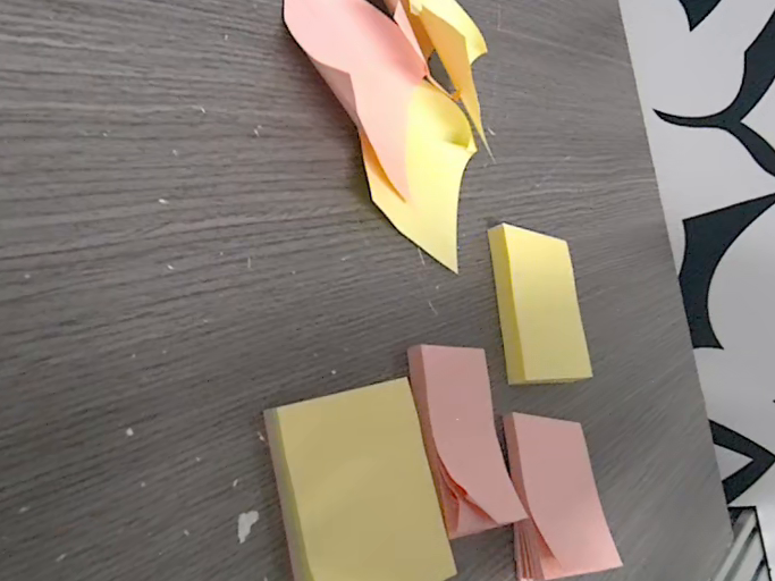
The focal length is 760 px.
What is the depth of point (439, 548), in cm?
29.9
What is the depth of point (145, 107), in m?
0.233
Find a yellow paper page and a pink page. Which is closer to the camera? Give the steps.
Yellow paper page: at (538, 296), depth: about 40.6 cm
Pink page: at (454, 405), depth: about 32.8 cm
Compare the depths: 32.8 < 40.6
Closer to the camera: pink page
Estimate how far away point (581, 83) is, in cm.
53.1
